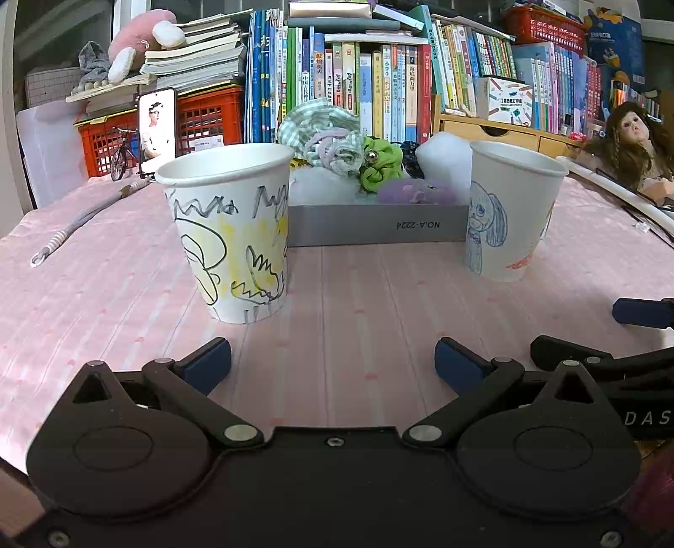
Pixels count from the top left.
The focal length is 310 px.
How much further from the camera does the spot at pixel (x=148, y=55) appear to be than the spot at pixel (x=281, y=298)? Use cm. 21.4
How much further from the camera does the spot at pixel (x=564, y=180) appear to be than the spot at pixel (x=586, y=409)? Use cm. 42.7
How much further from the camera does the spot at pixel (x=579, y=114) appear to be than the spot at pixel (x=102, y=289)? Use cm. 33.9
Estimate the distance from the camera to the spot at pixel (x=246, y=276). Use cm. 15.5
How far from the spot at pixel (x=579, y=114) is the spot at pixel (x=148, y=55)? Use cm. 95.0
